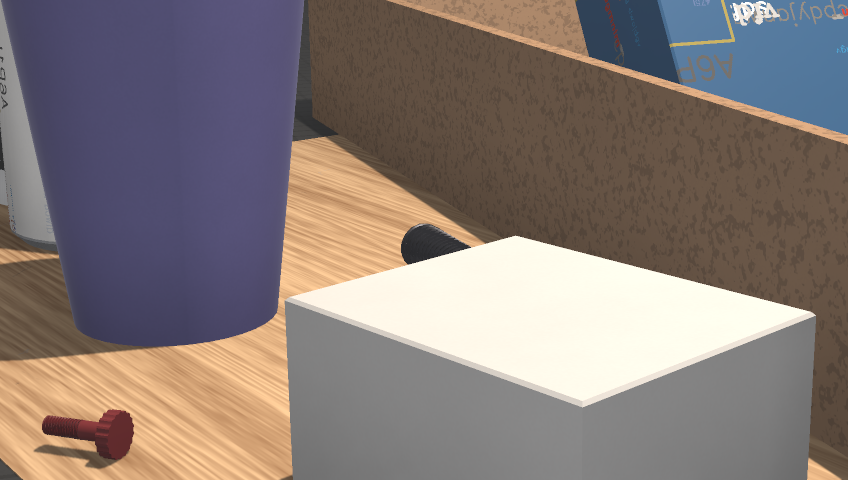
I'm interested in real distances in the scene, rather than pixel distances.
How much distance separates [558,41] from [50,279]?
0.39 metres

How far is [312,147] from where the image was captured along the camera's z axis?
2.337 ft

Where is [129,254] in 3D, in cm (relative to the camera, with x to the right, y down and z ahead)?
(-8.5, 0.4, 42.8)

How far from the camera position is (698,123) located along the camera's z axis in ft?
1.32

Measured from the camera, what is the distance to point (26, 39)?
0.42m

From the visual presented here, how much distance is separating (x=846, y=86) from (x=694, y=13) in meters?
0.06

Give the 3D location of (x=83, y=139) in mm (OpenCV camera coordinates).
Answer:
(-96, -28, 417)

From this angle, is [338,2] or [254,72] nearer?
[254,72]

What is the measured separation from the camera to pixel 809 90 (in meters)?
0.51

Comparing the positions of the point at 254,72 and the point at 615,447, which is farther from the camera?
the point at 254,72

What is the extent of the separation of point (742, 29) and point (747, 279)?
15.3cm

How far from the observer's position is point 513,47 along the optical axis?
51.9 cm

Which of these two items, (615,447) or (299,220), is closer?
(615,447)

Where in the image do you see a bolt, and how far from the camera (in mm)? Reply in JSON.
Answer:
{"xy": [102, 433], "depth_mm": 354}

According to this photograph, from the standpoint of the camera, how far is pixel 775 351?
12.03 inches

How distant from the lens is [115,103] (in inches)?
16.14

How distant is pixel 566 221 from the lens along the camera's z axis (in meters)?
0.49
